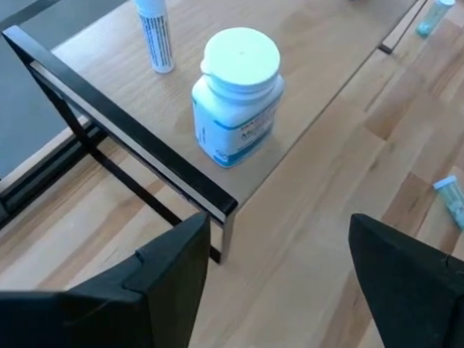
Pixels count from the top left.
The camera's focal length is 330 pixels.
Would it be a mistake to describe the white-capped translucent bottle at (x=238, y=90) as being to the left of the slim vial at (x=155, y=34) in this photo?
yes

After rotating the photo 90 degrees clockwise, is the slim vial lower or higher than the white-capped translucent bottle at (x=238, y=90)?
higher

